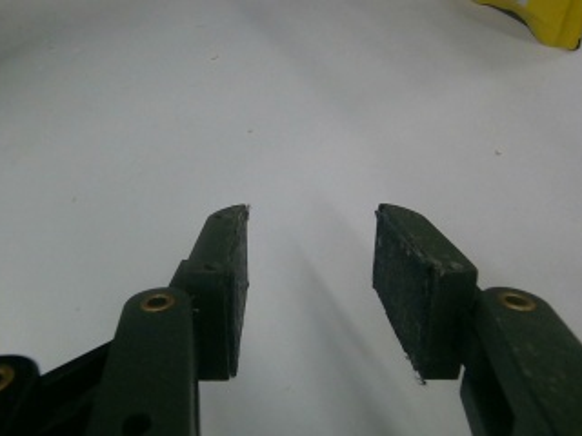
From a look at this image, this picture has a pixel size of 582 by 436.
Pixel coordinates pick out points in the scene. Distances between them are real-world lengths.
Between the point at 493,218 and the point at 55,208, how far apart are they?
7.78 inches

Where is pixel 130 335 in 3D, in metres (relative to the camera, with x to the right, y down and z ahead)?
(-0.025, 0.018, 0.061)

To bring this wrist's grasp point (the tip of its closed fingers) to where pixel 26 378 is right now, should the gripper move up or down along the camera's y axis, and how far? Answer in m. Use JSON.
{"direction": "down", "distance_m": 0.017}

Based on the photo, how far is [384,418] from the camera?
0.420ft

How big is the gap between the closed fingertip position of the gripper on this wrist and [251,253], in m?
0.056

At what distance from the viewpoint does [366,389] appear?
0.133 meters

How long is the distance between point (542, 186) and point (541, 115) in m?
0.038

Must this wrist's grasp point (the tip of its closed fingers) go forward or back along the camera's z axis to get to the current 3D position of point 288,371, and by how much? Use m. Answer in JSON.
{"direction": "forward", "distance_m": 0.026}

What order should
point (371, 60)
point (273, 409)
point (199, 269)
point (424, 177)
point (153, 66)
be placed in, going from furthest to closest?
point (153, 66) → point (371, 60) → point (424, 177) → point (273, 409) → point (199, 269)

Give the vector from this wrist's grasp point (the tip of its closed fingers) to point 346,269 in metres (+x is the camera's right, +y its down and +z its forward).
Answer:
(0.015, 0.014, 0.042)

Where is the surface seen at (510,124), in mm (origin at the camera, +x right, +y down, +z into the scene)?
(97, -42, 177)

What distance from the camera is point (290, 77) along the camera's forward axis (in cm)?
21.0

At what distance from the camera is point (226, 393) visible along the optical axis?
13.8 cm

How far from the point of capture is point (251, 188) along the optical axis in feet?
0.589

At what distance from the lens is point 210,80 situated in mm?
218

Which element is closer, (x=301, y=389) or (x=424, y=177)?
(x=301, y=389)

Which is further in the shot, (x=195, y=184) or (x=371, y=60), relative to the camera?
(x=371, y=60)

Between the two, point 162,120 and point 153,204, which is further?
point 162,120

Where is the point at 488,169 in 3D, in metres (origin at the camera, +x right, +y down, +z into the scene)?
(0.083, -0.020, 0.167)

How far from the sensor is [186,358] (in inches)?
2.22

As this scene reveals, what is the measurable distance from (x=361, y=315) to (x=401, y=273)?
0.065m

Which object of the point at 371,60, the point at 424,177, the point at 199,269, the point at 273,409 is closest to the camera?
the point at 199,269

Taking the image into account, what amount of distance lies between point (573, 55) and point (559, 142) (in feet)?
0.183

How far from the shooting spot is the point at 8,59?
0.834 ft

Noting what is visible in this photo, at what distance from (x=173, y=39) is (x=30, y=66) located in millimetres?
97

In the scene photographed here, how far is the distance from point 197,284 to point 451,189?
0.417ft

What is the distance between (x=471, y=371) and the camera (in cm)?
6.8
